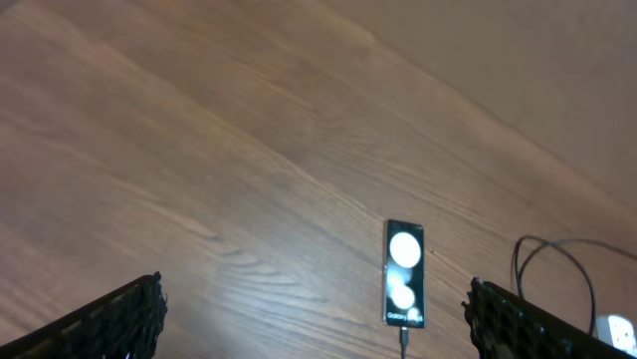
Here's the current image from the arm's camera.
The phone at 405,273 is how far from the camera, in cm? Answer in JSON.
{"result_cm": 51.9}
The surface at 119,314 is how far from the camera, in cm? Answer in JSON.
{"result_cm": 7.6}
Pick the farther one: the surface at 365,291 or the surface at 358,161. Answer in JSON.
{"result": "surface at 358,161"}
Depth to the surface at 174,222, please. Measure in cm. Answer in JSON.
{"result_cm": 44.7}
